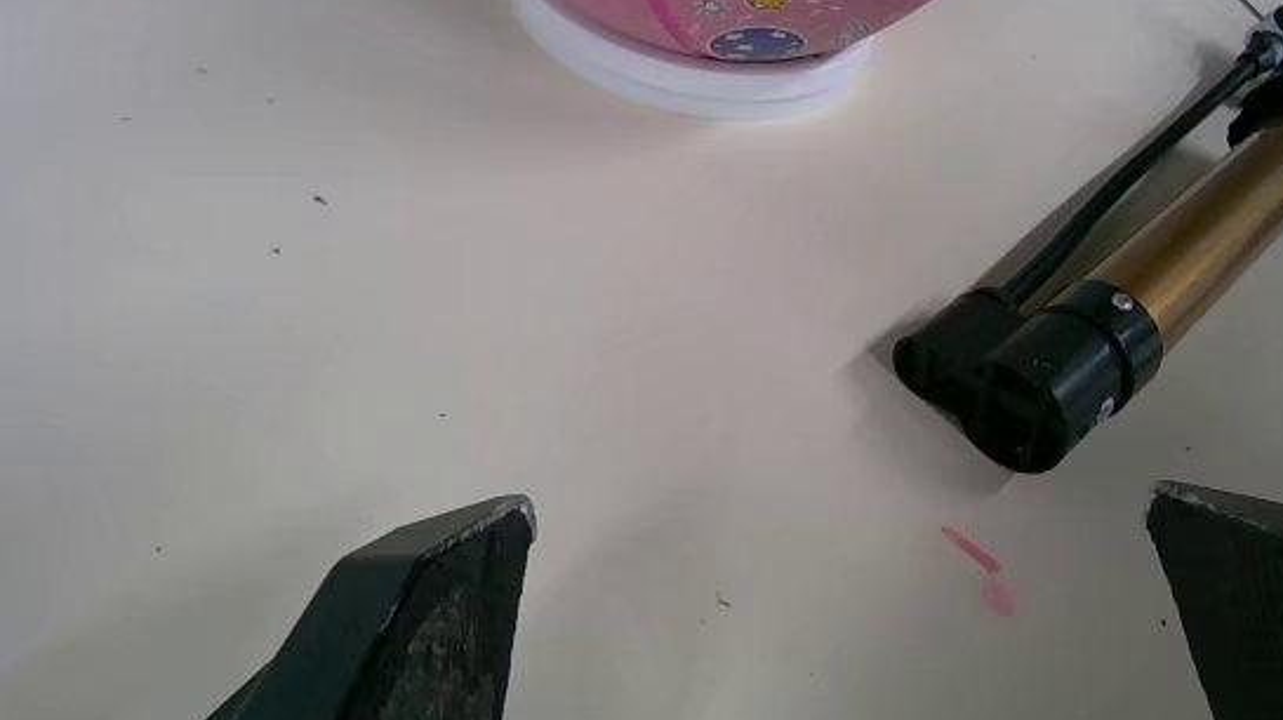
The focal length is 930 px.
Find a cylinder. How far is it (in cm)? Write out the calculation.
Position in the image: (1201, 245)
Edge pixels: (1194, 189), (1258, 252)
Size in the image = sqrt((1258 - 1194)^2 + (252 - 189)^2) = 90 px
Actual size ≈ 2.3 cm
Depth = focal length * actual size / size in the image = 930 * 2.3 / 90 = 23.8 cm
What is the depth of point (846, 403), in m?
0.20
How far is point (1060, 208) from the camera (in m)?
0.27
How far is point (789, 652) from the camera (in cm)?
16.2
